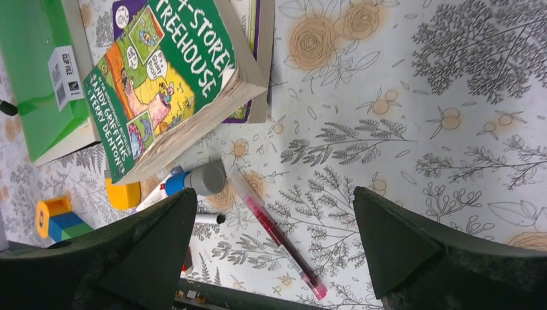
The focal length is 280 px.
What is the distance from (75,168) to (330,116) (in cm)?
41.2

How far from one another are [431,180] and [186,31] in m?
0.22

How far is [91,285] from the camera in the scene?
0.214 feet

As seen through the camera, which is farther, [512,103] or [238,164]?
[238,164]

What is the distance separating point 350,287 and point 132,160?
23.7 cm

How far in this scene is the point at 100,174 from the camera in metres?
0.40

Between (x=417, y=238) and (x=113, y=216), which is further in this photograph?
(x=113, y=216)

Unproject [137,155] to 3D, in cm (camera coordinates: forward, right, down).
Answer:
(27.1, -13.6, -0.3)

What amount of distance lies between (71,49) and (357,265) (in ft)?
1.37

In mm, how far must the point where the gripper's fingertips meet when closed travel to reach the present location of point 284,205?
116

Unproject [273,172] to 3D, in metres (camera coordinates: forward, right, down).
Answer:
(0.263, -0.003, 0.013)

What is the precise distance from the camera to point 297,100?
243 millimetres

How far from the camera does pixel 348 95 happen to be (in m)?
0.22

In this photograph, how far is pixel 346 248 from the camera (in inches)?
9.39

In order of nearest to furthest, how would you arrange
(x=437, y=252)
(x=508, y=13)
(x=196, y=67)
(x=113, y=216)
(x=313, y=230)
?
(x=437, y=252) → (x=508, y=13) → (x=196, y=67) → (x=313, y=230) → (x=113, y=216)

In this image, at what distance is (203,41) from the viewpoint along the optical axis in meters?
0.22

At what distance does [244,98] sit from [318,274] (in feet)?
0.55

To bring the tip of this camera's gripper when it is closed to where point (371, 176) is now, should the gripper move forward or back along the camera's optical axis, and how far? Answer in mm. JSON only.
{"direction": "forward", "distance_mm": 71}

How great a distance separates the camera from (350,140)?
8.87 inches

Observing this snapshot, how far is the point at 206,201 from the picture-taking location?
30.7 centimetres

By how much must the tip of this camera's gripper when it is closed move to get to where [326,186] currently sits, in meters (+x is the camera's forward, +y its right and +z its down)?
(0.090, 0.044, 0.006)

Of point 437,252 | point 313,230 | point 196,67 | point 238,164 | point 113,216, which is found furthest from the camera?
point 113,216

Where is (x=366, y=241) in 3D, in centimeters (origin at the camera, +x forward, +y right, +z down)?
(12.7, 4.1, 3.8)

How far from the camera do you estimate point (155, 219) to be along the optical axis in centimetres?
9.9

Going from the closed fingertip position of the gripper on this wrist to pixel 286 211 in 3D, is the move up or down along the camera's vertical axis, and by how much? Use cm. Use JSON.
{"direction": "down", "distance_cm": 3.2}

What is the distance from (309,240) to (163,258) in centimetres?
16.9

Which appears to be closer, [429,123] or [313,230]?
[429,123]
